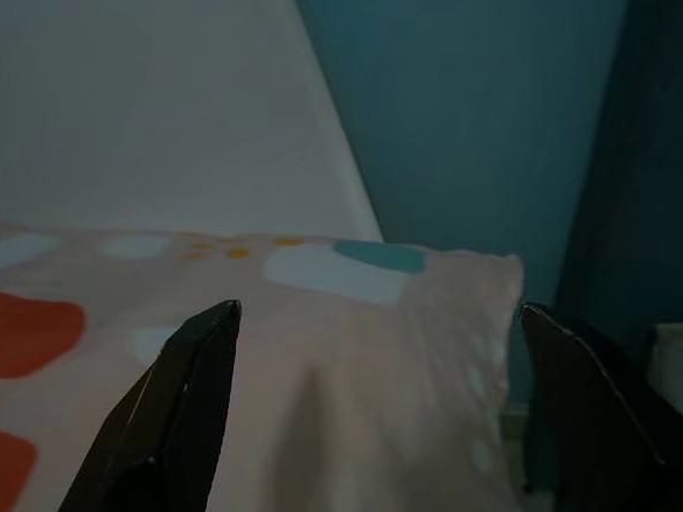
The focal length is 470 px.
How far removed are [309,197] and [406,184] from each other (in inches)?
5.69

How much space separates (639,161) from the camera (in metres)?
0.337

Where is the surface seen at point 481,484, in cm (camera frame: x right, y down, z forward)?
(5.1, 8.4, 17.3)

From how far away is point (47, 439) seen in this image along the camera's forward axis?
0.165m

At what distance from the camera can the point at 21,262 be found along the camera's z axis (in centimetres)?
25.1

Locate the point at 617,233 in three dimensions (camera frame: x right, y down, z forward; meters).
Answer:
(0.219, -0.018, 0.374)

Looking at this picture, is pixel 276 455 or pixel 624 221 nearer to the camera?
pixel 276 455

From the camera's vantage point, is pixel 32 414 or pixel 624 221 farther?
pixel 624 221

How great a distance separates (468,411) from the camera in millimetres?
192

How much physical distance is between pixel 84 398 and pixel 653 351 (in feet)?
1.417

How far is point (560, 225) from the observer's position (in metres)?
0.468

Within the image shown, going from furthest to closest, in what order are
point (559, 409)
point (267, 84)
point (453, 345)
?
point (267, 84) > point (453, 345) > point (559, 409)

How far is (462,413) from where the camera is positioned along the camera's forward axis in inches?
7.42

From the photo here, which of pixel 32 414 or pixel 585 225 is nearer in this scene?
pixel 32 414

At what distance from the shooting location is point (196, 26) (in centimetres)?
33.3

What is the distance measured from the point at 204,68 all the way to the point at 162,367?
0.310 meters

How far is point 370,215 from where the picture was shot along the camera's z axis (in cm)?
35.5

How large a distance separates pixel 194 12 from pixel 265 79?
0.066 m

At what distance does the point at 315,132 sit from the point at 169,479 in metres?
0.307

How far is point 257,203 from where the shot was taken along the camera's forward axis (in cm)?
35.9

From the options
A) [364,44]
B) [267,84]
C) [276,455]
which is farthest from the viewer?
[364,44]

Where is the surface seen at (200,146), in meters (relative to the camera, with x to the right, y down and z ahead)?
(-0.106, -0.082, 0.354)

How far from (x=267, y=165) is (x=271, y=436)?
233mm
